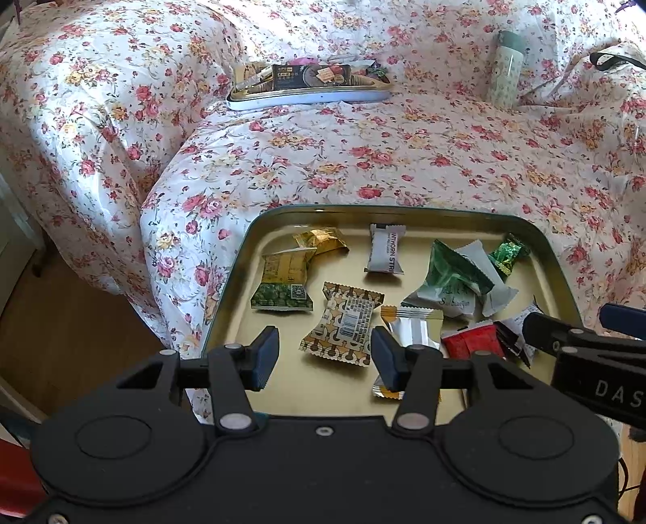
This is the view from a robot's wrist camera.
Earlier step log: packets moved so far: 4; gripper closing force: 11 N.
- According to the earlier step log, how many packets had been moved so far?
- The log states that 4 packets had been moved.
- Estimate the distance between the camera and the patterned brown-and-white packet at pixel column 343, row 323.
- 22.2 cm
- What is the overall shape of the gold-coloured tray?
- Rectangular with rounded corners
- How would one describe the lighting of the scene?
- Bright and fairly even
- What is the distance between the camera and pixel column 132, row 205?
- 36.3 cm
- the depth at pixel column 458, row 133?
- 41.5 cm
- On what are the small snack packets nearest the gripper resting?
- On a gold-coloured tray
